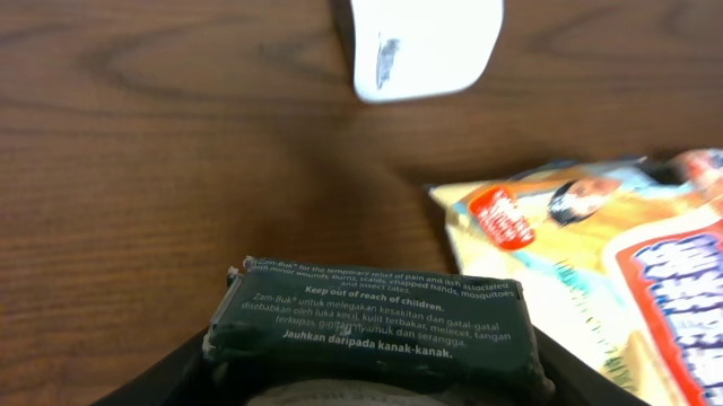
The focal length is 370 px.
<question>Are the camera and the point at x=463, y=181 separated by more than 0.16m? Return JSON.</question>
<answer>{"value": true}</answer>
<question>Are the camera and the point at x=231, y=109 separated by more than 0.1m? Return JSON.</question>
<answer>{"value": true}</answer>
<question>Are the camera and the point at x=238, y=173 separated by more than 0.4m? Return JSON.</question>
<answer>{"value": false}</answer>
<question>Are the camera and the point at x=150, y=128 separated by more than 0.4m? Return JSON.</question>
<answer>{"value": false}</answer>
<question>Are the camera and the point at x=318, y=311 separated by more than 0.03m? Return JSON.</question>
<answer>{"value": true}</answer>
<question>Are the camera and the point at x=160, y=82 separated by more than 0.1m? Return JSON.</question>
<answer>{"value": true}</answer>
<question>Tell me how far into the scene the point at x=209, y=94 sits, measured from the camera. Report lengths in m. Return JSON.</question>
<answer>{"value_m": 0.229}</answer>
